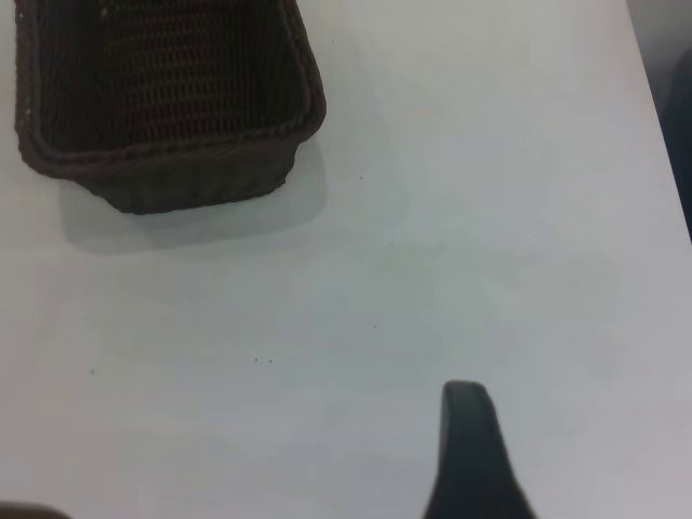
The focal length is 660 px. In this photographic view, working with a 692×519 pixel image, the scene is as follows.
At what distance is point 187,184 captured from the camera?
0.451 meters

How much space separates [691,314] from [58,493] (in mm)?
453

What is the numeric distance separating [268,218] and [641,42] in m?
0.465

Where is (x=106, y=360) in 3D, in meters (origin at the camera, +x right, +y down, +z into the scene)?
(-0.157, 0.064, 0.444)

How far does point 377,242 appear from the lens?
1.671ft

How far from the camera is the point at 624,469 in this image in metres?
0.431

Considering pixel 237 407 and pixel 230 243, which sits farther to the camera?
pixel 230 243

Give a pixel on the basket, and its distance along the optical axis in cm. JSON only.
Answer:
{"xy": [162, 103], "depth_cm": 54.0}

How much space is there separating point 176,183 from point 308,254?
113 mm

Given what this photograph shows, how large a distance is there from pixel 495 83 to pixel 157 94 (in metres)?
0.303

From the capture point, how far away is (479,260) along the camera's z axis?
1.665 feet

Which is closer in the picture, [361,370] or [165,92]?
[361,370]

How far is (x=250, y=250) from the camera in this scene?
0.497 meters

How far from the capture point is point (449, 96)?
23.56 inches

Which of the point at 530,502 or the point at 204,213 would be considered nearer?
the point at 530,502

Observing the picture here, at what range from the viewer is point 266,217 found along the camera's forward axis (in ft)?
1.688

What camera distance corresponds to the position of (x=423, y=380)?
453 millimetres

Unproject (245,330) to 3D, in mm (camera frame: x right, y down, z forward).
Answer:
(-66, 46, 463)
